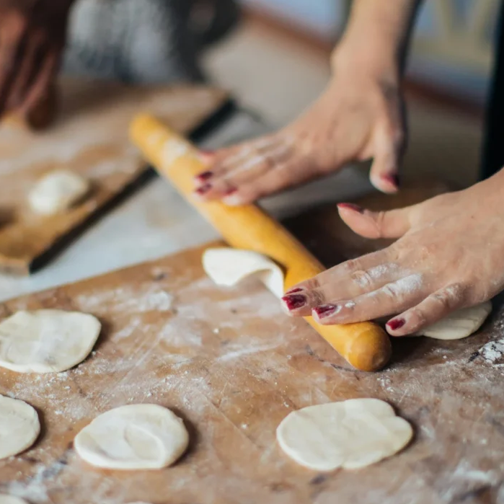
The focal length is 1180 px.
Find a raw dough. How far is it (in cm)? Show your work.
Position in the image: (342, 435)
Opposite edges: (279, 439), (410, 428)
Size in the image = sqrt((410 - 279)^2 + (439 - 428)^2) = 131 px
Actual size ≈ 8.5 cm
Distance from the camera = focal length * actual size / size in the image = 1180 * 8.5 / 131 = 76.6 cm
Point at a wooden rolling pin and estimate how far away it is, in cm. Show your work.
Position in the image: (255, 237)
Opposite edges: (134, 120), (384, 363)
Size in the image = sqrt((384 - 134)^2 + (363 - 120)^2) = 349 px
Actual size ≈ 27.3 cm
Distance from the camera = focal length * actual size / size in the image = 1180 * 27.3 / 349 = 92.3 cm
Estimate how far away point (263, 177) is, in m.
0.958
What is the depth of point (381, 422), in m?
0.770
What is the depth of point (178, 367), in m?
0.841
